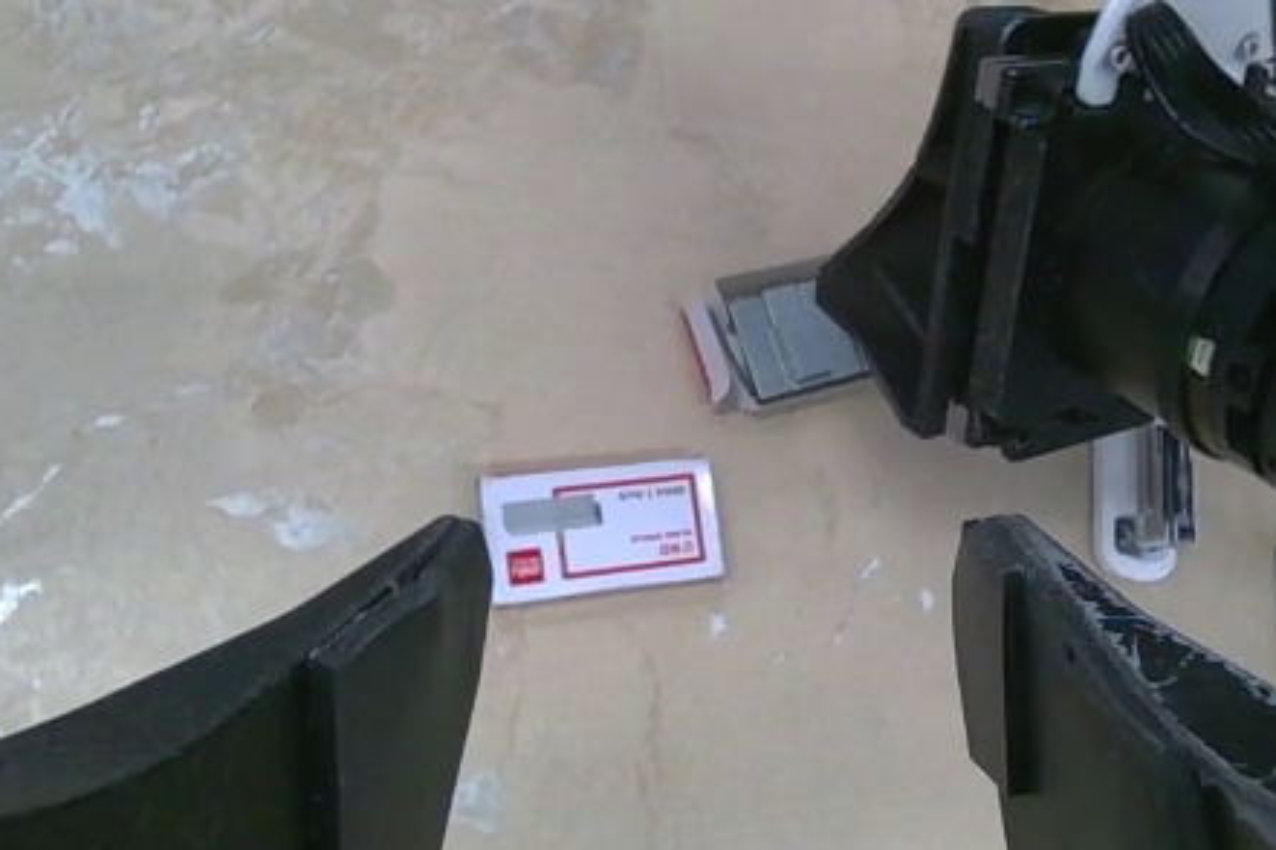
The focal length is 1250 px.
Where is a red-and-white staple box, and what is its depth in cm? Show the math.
Location: (603, 530)
Endpoints: (593, 466), (609, 592)
Span in pixels = sqrt((609 - 593)^2 + (592 - 466)^2) = 127 px
Actual span ≈ 3.7 cm
Depth = focal length * actual span / span in pixels = 1250 * 3.7 / 127 = 36.4 cm
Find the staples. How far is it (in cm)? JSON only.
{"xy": [797, 342], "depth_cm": 40.7}
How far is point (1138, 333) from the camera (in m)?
0.240
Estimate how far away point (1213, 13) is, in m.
0.237
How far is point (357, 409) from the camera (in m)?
0.365
